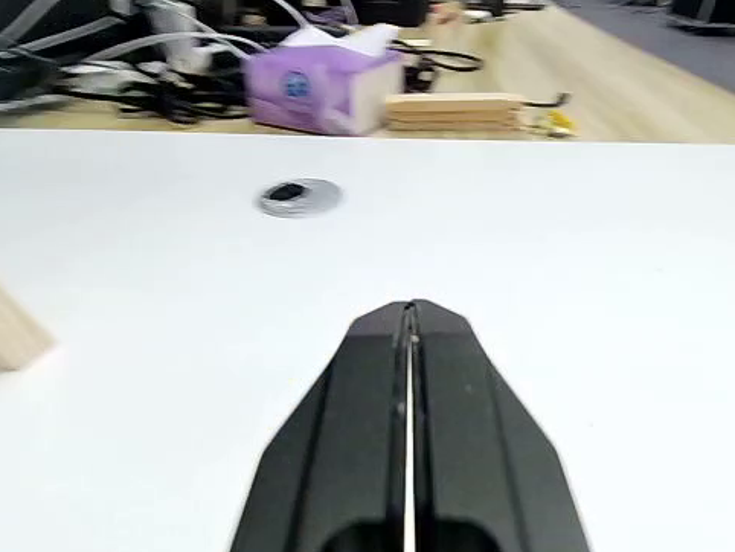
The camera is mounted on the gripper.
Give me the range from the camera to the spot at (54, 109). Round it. ~52 cm
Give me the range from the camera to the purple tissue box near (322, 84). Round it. ~42 cm
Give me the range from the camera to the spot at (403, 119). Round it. ~46 cm
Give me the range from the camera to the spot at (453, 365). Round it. ~7 cm
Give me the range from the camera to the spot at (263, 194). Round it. ~33 cm
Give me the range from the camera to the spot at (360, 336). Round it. ~8 cm
